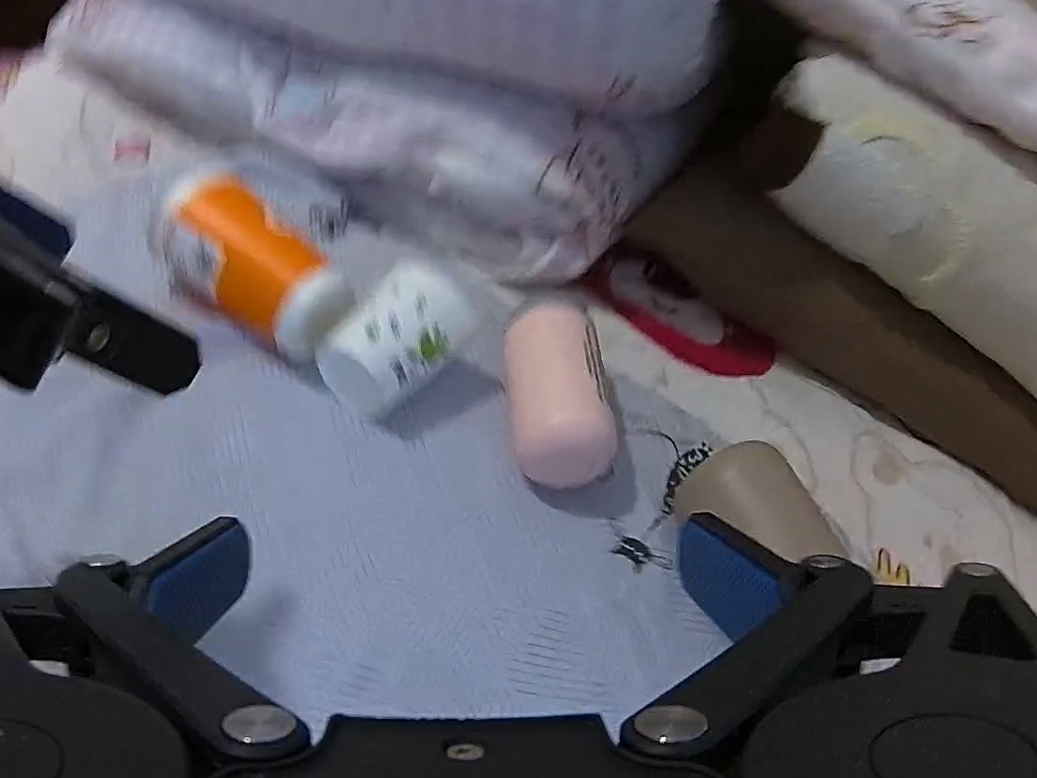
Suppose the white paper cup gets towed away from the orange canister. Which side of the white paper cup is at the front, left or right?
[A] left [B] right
B

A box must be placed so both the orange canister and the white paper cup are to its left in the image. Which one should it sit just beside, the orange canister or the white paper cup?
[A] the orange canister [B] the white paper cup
B

